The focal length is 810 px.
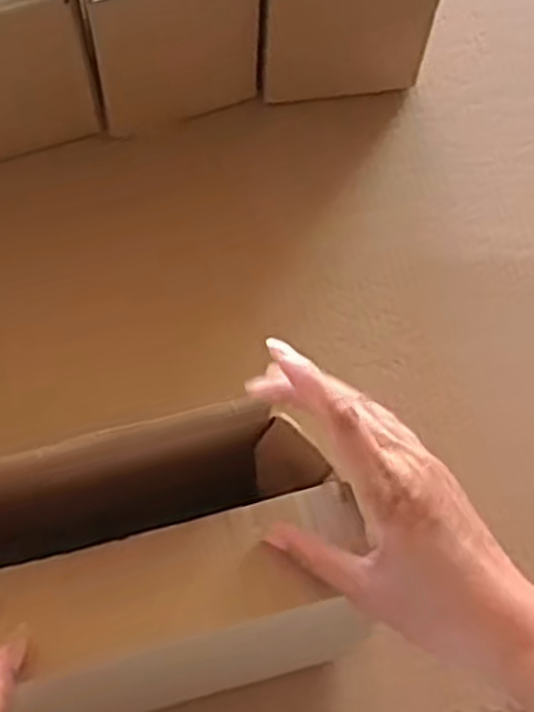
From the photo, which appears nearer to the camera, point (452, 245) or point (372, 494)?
point (372, 494)

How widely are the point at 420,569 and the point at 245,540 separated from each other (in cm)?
8.7

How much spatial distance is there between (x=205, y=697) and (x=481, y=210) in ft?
1.31

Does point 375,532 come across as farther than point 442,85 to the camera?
No

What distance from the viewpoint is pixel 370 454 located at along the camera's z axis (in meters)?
0.36

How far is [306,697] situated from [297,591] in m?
0.14

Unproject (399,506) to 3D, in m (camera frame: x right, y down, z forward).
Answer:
(0.054, 0.061, 0.355)

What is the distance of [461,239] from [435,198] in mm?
38

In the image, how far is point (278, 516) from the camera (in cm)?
40.9

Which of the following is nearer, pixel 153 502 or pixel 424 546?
pixel 424 546

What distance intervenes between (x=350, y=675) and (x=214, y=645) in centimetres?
8.1

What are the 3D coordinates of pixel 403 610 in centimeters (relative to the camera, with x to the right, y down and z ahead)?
(5.6, 10.5, 36.5)

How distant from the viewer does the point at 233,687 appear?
0.50m

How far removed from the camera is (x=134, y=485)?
460 mm

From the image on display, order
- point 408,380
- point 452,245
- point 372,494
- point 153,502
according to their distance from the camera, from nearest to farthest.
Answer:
point 372,494 < point 153,502 < point 408,380 < point 452,245

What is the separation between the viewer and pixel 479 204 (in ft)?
2.12

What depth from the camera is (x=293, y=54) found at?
63.9 centimetres

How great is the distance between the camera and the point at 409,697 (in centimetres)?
50.7

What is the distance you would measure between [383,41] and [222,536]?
41.9 cm

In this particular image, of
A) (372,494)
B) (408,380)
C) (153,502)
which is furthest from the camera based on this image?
(408,380)

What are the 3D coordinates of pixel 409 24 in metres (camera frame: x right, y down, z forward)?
(0.112, -0.258, 0.615)

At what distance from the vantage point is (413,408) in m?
0.59

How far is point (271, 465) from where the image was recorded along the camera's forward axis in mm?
449
